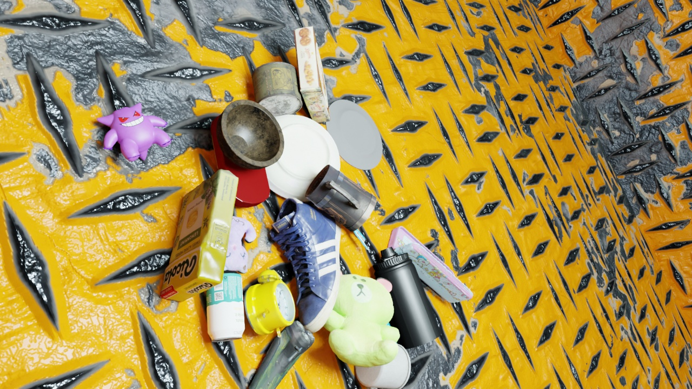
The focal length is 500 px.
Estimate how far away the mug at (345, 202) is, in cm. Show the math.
Endpoints: (313, 178), (368, 218)
Real span ≈ 12.1 cm
Span in pixels = √((368 − 313)² + (218 − 178)²) = 68 px
Distance = focal length × real span ÷ span in pixels = 500 × 12.1 ÷ 68 = 89.0 cm
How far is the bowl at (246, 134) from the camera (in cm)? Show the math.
Endpoints: (250, 100), (250, 168)
Real span ≈ 11.6 cm
Span in pixels = 168 − 100 = 68 px
Distance = focal length × real span ÷ span in pixels = 500 × 11.6 ÷ 68 = 85.3 cm
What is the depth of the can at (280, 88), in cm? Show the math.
Endpoints: (277, 61), (277, 116)
Real span ≈ 10.6 cm
Span in pixels = 116 − 61 = 55 px
Distance = focal length × real span ÷ span in pixels = 500 × 10.6 ÷ 55 = 96.4 cm
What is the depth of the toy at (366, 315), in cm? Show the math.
Endpoints: (360, 275), (360, 366)
Real span ≈ 16.4 cm
Span in pixels = 366 − 275 = 91 px
Distance = focal length × real span ÷ span in pixels = 500 × 16.4 ÷ 91 = 90.1 cm
